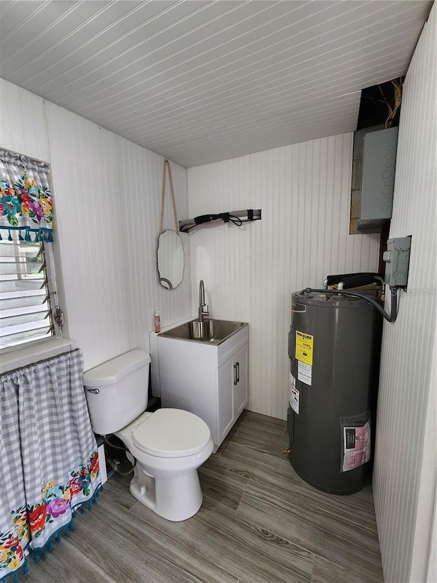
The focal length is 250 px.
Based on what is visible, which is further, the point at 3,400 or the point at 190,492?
the point at 190,492

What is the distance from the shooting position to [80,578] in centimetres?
114

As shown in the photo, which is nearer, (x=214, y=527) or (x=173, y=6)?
(x=173, y=6)

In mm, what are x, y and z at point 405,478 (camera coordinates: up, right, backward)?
(-678, 680, -891)

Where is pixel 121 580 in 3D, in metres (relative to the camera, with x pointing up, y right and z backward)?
(-1.32, -0.44, -1.13)

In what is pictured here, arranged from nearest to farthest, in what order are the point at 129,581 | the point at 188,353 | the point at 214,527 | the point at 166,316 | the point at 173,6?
the point at 173,6, the point at 129,581, the point at 214,527, the point at 188,353, the point at 166,316

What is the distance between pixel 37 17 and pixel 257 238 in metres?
1.70

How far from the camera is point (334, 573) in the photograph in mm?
1141

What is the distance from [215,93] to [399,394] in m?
1.72

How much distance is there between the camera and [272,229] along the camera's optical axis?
6.89 ft

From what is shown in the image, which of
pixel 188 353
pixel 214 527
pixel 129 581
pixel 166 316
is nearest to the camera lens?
pixel 129 581

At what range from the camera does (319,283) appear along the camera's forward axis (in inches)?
78.0

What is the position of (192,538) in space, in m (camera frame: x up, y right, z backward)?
(-1.30, -0.13, -1.29)

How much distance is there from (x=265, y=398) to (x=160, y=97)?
2.39 m

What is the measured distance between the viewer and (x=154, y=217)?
2.06 metres

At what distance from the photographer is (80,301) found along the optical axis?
5.00ft

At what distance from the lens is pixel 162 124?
5.34 feet

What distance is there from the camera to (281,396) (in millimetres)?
2209

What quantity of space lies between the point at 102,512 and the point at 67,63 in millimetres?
2354

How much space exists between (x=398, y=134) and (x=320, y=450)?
1.85 m

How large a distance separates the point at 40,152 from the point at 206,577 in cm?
226

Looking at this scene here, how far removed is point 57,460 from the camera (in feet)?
4.36

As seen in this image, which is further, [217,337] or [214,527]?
[217,337]
